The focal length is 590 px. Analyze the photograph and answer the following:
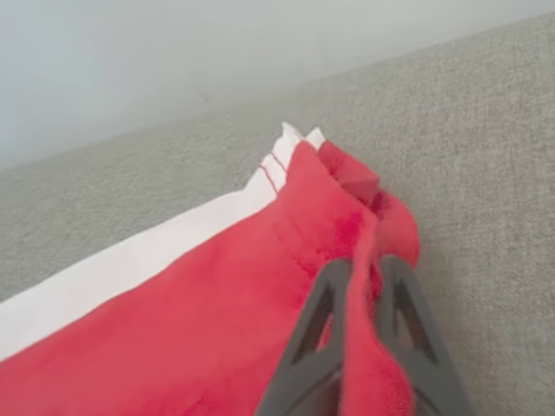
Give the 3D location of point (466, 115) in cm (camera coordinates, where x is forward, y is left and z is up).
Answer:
(17.6, -5.8, 2.9)

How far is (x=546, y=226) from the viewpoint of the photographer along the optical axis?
12.7 cm

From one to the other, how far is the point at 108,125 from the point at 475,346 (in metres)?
0.426

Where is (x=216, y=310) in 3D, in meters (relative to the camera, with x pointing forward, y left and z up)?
(0.161, 0.016, -0.028)

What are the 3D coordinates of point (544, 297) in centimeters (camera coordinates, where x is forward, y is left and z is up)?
(11.4, -5.6, -1.8)

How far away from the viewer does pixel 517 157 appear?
0.149 metres

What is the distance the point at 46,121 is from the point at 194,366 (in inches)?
16.16

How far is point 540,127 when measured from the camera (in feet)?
0.503

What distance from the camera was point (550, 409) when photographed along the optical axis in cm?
9.7

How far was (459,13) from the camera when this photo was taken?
356 millimetres

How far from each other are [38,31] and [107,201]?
0.232 metres

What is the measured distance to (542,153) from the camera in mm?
145

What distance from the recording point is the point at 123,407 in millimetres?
145

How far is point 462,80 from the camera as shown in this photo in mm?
193

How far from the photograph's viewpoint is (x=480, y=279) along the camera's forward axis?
12.6 centimetres
